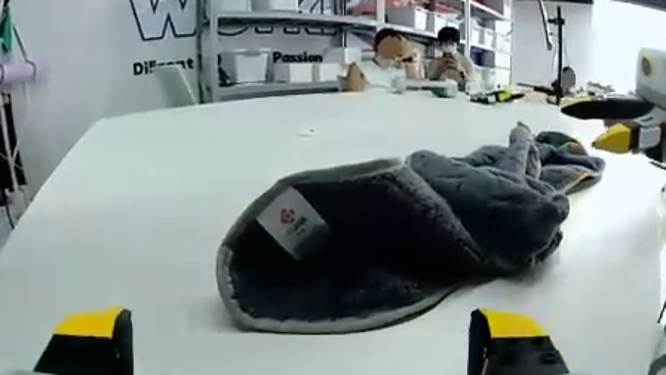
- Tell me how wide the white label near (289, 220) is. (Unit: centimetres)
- I'd put it at 2.9 centimetres.
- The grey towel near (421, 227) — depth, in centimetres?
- Estimated at 17.7 centimetres.
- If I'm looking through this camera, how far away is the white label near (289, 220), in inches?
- Its depth is about 7.3 inches.
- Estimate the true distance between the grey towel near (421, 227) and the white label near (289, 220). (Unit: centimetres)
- Close to 7.9 centimetres.
